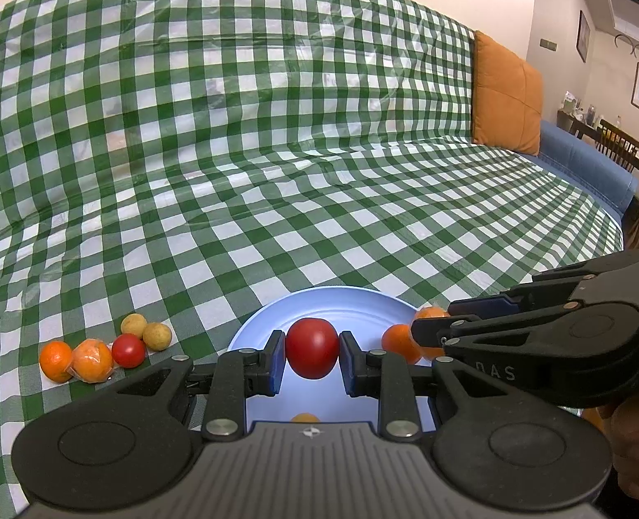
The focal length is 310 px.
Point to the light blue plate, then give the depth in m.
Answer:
(322, 304), 0.289 m

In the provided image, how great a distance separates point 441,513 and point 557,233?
2.237ft

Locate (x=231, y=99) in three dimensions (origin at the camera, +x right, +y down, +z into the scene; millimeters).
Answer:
(-156, -287, 479)

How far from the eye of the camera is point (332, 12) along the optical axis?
497 mm

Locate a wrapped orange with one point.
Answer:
[429,314]

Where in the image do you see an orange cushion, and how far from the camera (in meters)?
(506, 92), 0.839 meters

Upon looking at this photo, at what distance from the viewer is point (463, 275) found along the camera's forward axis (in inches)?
14.45

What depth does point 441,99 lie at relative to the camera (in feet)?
2.543

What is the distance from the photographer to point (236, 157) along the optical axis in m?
0.535

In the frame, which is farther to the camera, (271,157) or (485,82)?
(485,82)

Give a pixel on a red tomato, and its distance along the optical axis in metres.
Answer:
(312, 348), 0.141 metres

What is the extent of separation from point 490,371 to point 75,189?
0.560 meters

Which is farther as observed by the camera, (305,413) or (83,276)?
(83,276)

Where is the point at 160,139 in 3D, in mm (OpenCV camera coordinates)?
(-266, -202, 437)

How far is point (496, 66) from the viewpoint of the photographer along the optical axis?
78.7 cm

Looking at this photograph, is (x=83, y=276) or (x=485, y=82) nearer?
(x=83, y=276)

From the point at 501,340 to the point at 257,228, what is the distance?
0.331 meters

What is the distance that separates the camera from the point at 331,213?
433 mm

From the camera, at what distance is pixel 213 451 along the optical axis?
1.96 inches

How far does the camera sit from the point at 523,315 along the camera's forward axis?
113 millimetres

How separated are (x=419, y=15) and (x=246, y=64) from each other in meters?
0.553
